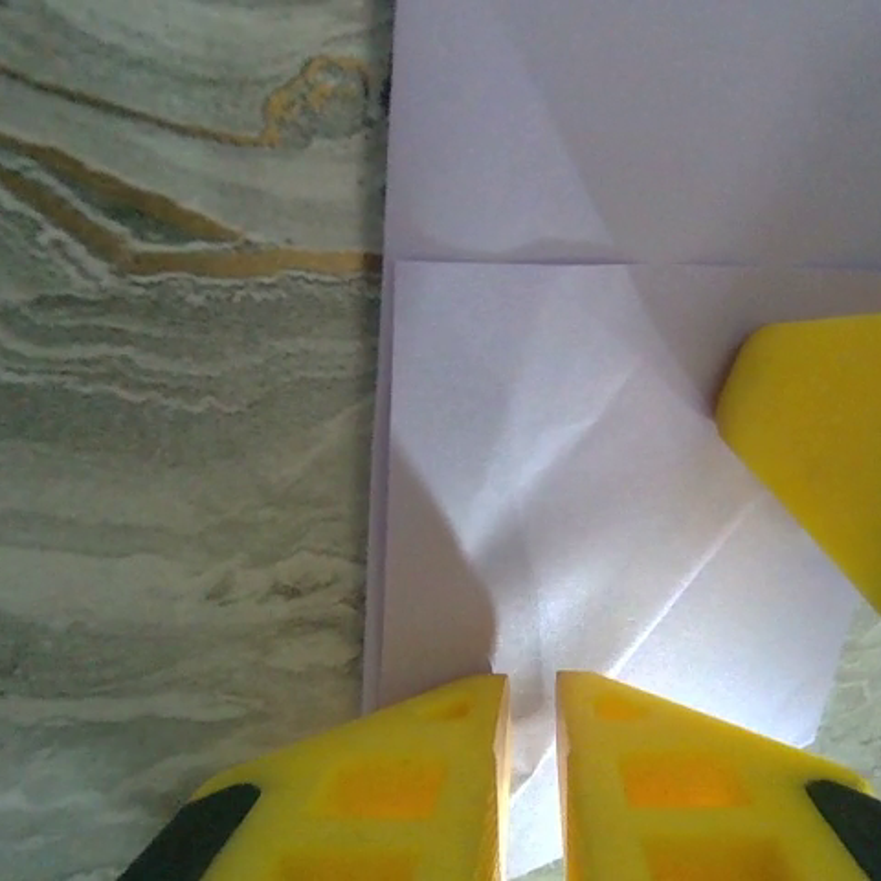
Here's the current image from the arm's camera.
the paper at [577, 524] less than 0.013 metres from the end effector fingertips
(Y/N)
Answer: N
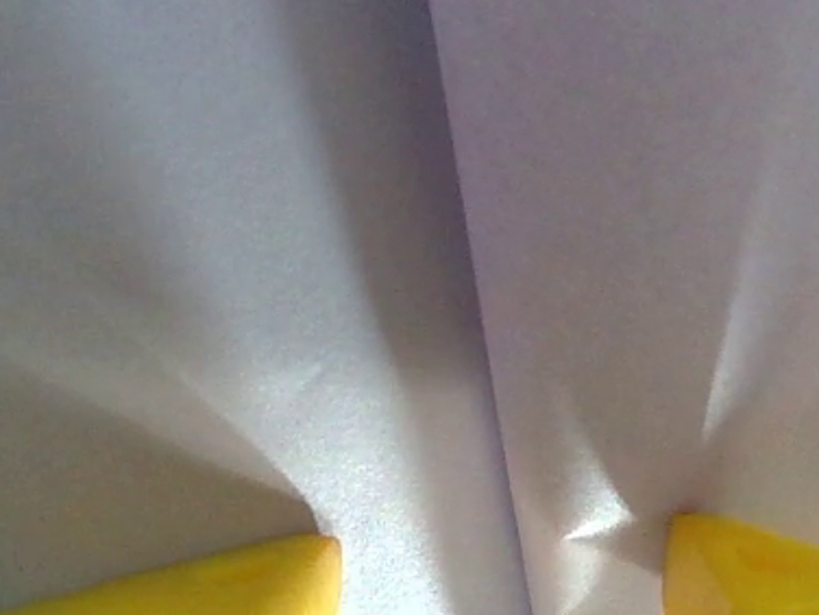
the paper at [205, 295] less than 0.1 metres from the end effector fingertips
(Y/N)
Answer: Y
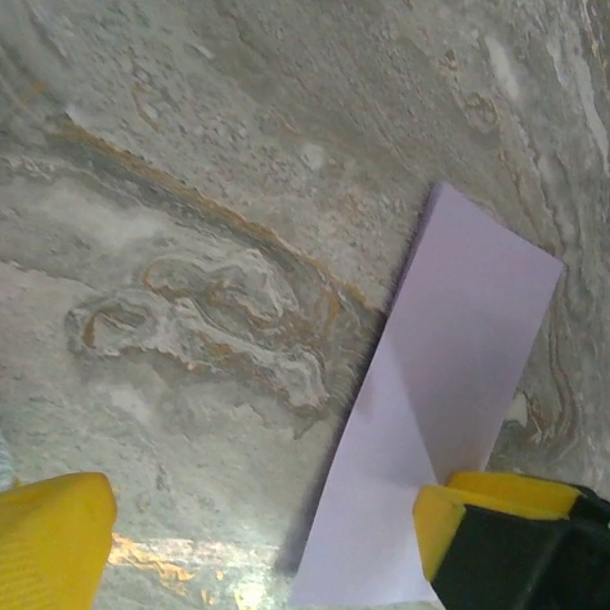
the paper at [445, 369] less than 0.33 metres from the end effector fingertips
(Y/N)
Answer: Y
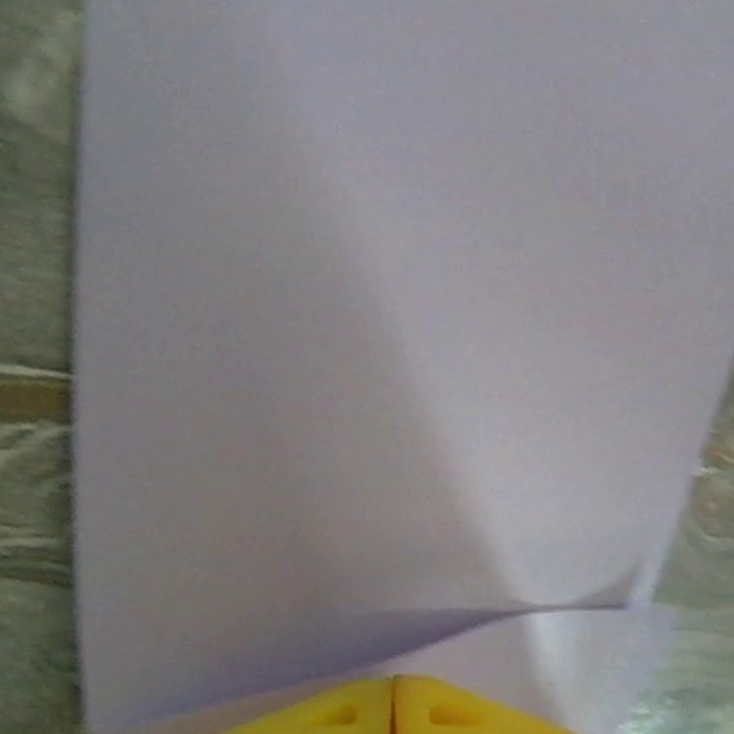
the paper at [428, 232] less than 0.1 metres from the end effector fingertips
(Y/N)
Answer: Y
